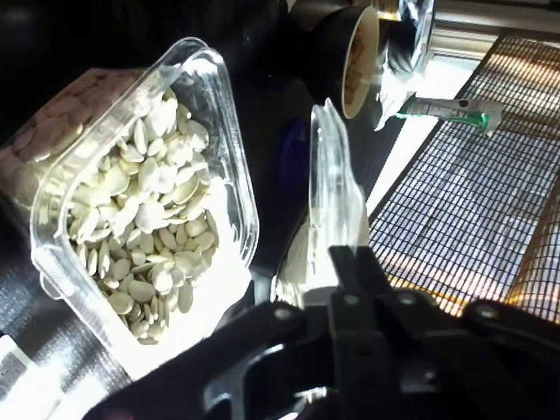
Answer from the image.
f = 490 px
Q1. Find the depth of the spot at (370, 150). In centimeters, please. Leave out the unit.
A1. 106.3

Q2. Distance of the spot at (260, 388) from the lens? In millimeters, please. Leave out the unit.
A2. 123

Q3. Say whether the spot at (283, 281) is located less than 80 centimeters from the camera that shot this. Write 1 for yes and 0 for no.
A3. 1

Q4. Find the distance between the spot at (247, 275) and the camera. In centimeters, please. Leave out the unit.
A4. 55.3

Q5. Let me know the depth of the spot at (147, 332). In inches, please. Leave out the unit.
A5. 12.5

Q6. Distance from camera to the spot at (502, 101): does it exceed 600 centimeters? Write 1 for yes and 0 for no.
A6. 0

